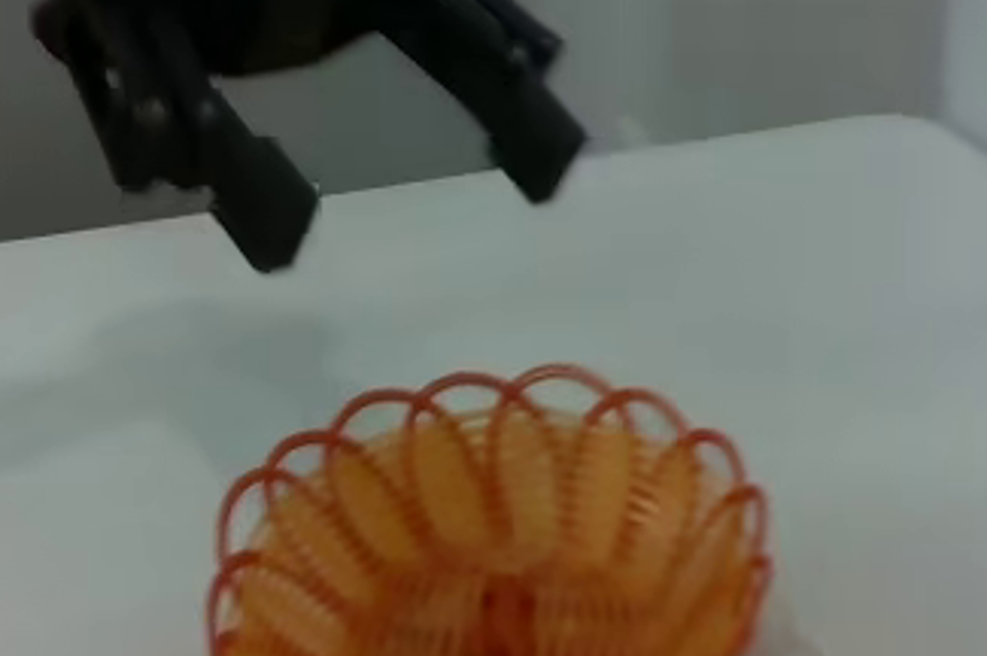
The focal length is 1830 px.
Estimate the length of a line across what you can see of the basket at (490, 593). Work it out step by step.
Physical span ~ 13.8 cm
Opposite edges: (212, 643), (760, 604)
Span in pixels = sqrt((760 - 212)**2 + (643 - 604)**2) = 549 px
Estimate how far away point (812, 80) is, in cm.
107.0
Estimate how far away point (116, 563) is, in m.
0.559
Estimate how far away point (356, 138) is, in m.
1.828
